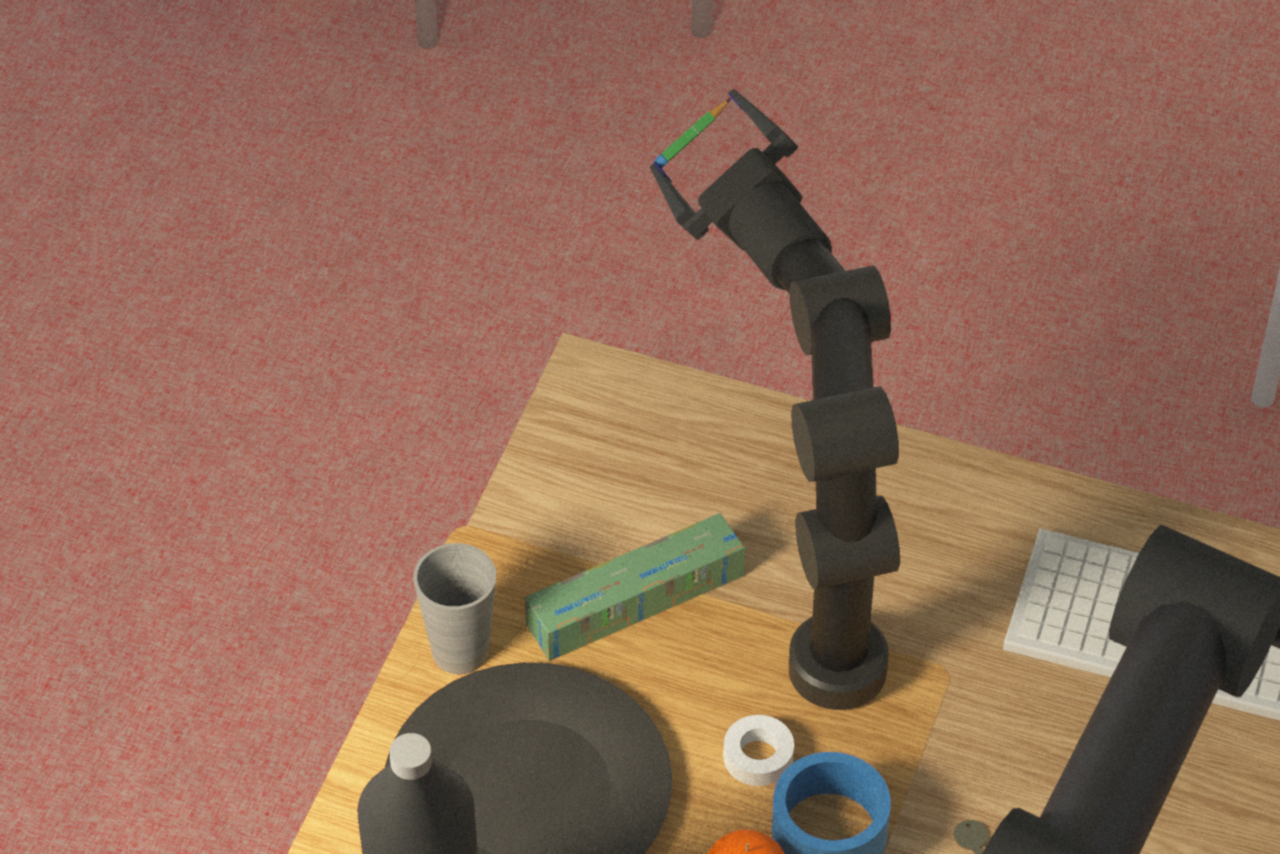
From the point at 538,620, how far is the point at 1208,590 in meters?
0.713

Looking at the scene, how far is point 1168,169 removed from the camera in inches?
176.17

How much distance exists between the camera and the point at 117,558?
4.065m

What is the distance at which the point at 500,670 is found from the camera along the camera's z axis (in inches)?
112.05

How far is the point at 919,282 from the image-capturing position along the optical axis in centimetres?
434.7

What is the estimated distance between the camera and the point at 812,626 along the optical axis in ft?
9.205

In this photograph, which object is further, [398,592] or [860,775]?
[398,592]

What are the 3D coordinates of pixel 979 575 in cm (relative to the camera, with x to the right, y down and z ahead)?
(29.8, 13.0, 292.9)

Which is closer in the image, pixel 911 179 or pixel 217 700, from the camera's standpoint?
pixel 217 700

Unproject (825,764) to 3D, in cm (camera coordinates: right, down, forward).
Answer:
(15.3, 27.8, 275.1)

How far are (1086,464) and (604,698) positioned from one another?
1460mm

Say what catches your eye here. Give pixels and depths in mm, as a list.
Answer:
- pencil (690, 134): 2985 mm
- cup (456, 605): 2866 mm

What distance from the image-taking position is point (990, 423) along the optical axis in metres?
4.197

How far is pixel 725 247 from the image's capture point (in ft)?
14.392

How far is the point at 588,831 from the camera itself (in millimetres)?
2758

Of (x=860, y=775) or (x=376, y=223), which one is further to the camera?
(x=376, y=223)

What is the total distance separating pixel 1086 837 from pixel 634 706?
0.712 m

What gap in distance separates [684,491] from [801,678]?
0.806ft
